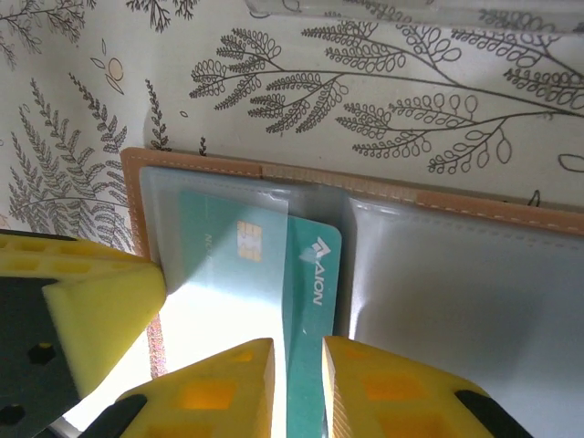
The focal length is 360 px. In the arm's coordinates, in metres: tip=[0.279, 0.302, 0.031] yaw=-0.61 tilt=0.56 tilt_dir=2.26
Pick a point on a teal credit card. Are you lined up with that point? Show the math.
Teal credit card: at (313, 274)
Spot straight below the gripper: (314, 337)
Gap right in the image ≈ -0.001 m
Gap up in the image ≈ 0.020 m
Image right, in the arm's axes = (cos(yaw), sin(yaw)) = (cos(-0.61), sin(-0.61)) = (0.820, -0.573)
Image up, in the arm's axes = (-sin(yaw), cos(yaw)) = (0.573, 0.820)
Move = gap right × image right + gap up × image up = -0.001 × (0.820, -0.573) + 0.020 × (0.573, 0.820) = (0.011, 0.017) m
Target = tip + move = (0.279, 0.302) + (0.011, 0.017) = (0.290, 0.319) m
Distance to move = √(0.011² + 0.017²) = 0.02025 m
Lined up (within 0.02 m)? 0.02025 ≥ 0.02, so no
